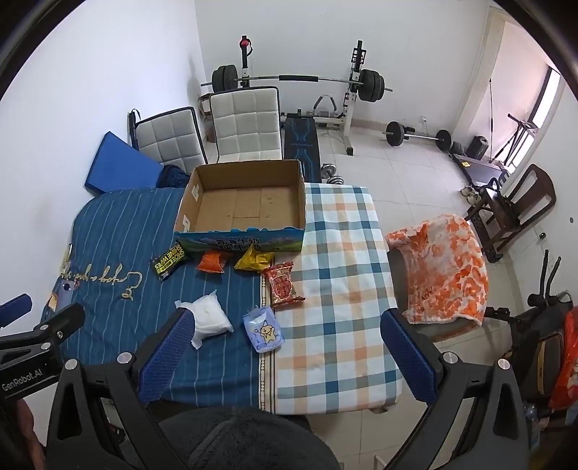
Query: Which of the point at (249, 278) and the tabletop located at (335, 347) is the camera farther from?
Result: Looks like the point at (249, 278).
Query: Could you estimate how far the point at (293, 344) is from the camera?
Result: I'd estimate 47.5 centimeters.
Query: Depth of the point at (447, 270) from the viewer?
Result: Approximately 54.8 centimeters.
Query: How far back from the lens is the point at (111, 336)?
Result: Around 44.8 centimeters.
Query: Report the depth value at the point at (414, 150).
Result: I'd say 204.7 centimeters.
Query: From the camera, how far is the point at (202, 345)?
Result: 46.6 centimeters, roughly.
Query: The tabletop located at (335, 347) to the point at (293, 344), how far?
Result: It's about 9.9 centimeters.
